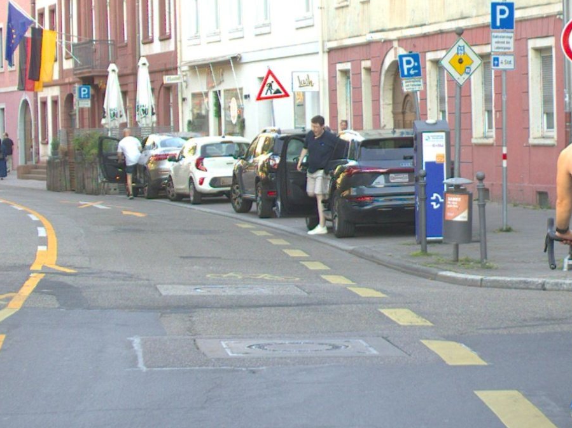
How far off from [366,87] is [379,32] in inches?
96.4

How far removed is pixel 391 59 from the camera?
4976 cm

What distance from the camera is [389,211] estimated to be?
32.4 metres

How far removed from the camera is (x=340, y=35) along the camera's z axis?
5508 centimetres

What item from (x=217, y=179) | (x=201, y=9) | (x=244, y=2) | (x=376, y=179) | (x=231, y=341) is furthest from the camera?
(x=201, y=9)

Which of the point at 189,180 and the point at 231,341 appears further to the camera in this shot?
the point at 189,180

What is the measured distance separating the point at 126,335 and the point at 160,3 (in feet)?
192

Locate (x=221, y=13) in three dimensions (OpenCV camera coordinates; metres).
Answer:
(-1.98, -6.11, 66.64)

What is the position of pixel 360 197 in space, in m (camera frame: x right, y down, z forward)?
(1.12, -0.26, 32.93)

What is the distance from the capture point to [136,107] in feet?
217

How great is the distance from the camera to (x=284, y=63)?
60.3 metres

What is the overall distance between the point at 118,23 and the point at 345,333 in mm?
64226

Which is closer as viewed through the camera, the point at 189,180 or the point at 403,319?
the point at 403,319

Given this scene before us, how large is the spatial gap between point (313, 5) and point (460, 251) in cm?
3011

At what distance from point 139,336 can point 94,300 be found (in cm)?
316

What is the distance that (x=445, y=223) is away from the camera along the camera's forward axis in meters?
29.9

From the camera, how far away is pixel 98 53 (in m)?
79.3

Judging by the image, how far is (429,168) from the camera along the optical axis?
32.3 meters

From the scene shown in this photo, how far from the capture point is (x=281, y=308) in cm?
1901

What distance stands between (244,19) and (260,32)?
1621 mm

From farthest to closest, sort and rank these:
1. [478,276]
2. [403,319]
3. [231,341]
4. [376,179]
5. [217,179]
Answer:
[217,179]
[376,179]
[478,276]
[403,319]
[231,341]

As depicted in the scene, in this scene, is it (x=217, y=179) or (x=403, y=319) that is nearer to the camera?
(x=403, y=319)

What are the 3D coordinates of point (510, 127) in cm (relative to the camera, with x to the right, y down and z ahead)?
(440, -168, 4257)
